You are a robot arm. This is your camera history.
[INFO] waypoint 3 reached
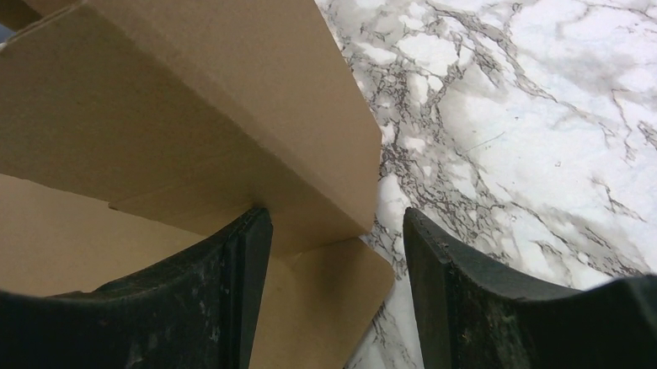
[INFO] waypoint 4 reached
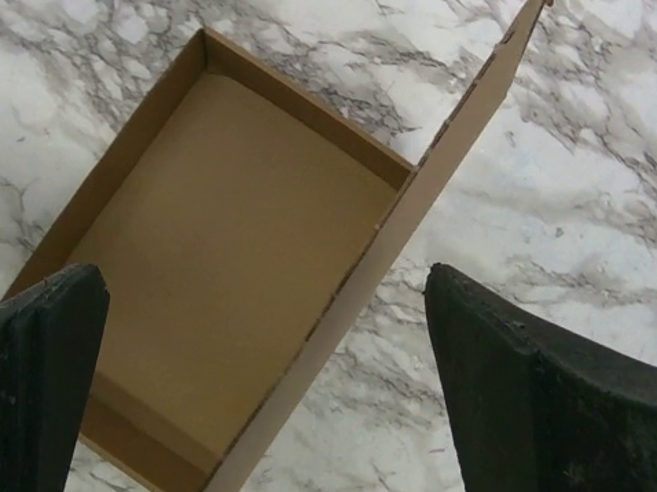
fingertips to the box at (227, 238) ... 11.5 inches
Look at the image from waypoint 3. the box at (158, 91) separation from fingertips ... 3.4 inches
